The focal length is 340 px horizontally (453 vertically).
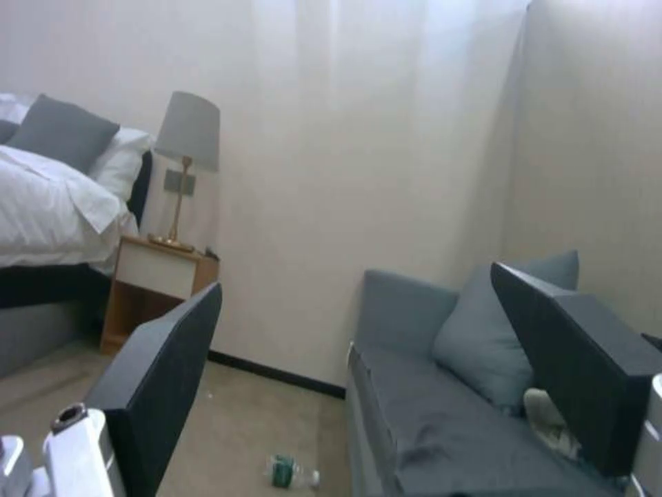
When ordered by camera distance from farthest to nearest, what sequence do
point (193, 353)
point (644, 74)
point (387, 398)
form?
point (644, 74), point (387, 398), point (193, 353)

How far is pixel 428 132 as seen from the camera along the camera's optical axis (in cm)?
199.0

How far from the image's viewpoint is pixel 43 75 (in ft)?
6.47

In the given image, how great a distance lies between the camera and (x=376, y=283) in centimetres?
181.5

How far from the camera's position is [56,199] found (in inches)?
49.89

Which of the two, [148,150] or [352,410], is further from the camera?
[148,150]

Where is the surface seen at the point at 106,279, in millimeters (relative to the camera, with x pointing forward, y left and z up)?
(1691, 1127, -130)

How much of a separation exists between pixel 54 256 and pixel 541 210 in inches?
82.39

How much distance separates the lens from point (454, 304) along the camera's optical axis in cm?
176.9

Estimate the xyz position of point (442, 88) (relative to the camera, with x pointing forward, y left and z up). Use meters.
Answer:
(1.992, -0.653, 0.694)

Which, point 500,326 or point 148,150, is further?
point 148,150

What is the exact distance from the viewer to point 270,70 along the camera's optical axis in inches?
78.23

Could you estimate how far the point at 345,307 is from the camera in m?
1.96

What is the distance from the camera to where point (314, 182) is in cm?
198.0

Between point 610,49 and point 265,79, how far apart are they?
162.5cm

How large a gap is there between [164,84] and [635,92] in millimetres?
2219

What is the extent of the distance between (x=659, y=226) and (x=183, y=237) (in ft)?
6.80
